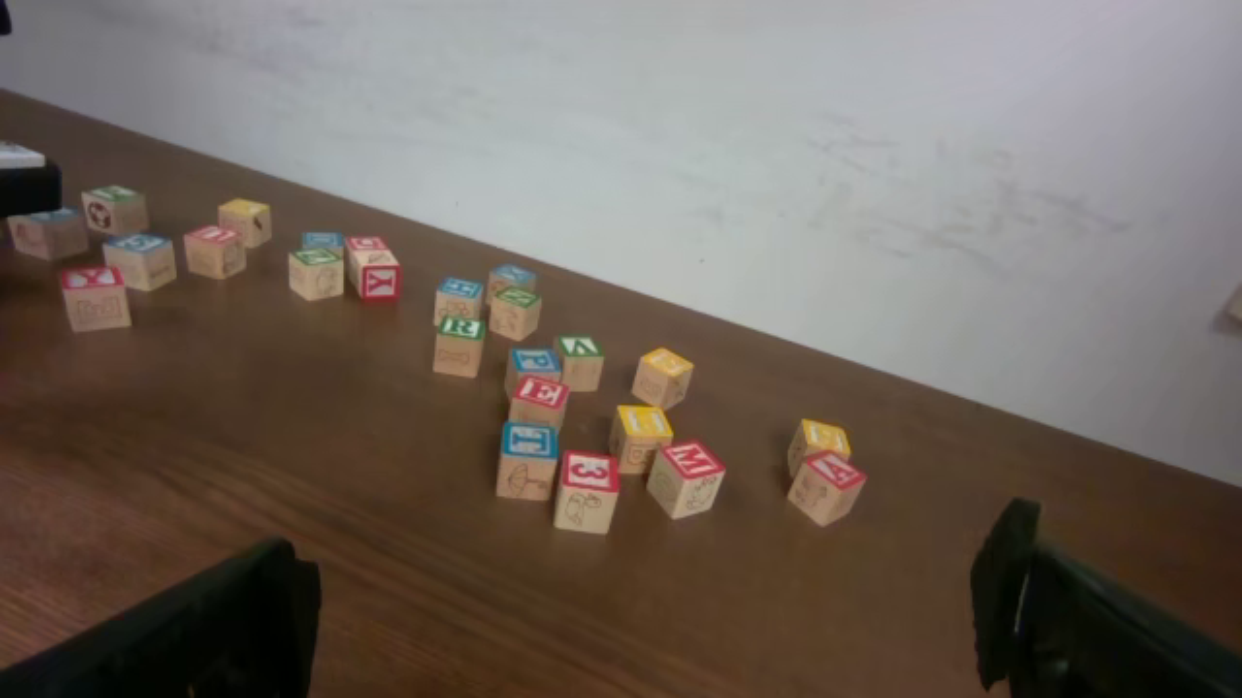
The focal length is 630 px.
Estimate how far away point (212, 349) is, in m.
0.409
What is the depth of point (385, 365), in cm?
43.7
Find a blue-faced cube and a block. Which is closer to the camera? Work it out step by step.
Blue-faced cube: pixel (458, 293), depth ≈ 48.6 cm
Block: pixel (588, 491), depth ≈ 32.7 cm
Compare the depths: 32.7 < 48.6
Answer: block
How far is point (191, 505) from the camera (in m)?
0.300
